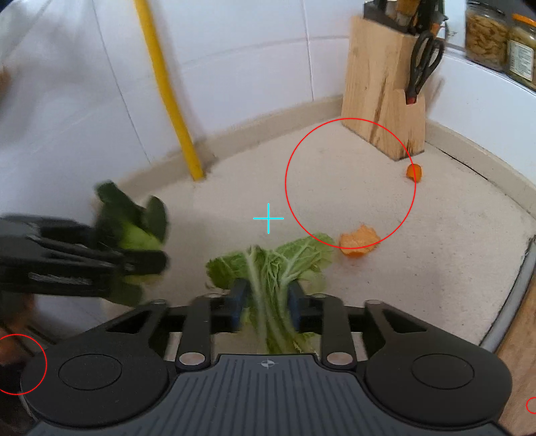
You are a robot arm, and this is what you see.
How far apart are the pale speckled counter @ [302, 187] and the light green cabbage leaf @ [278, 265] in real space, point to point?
About 0.202 m.
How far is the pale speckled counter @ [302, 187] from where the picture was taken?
About 0.329 m.
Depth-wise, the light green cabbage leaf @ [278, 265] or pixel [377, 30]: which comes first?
The light green cabbage leaf @ [278, 265].
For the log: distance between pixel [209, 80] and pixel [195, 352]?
About 0.387 m.
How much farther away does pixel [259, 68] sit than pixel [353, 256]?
About 0.112 m.
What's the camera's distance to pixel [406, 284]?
About 0.211 m.
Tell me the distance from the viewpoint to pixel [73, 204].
About 0.332 m.
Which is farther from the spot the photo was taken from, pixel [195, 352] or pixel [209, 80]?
Pixel [209, 80].
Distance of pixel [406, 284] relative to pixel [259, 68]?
About 0.381 m.
